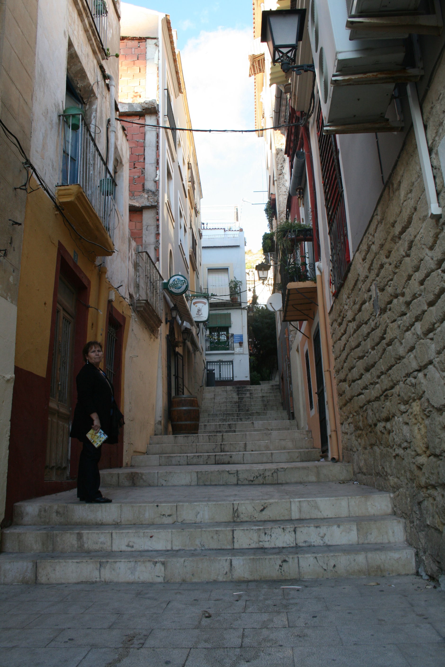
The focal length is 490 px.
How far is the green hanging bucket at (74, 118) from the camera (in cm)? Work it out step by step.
Edges: (73, 106), (73, 130)
True span ≈ 30.2 cm
Apparent span = 130 - 106 = 24 px
Depth = focal length * true span / apparent span = 490 * 30.2 / 24 = 616.6 cm
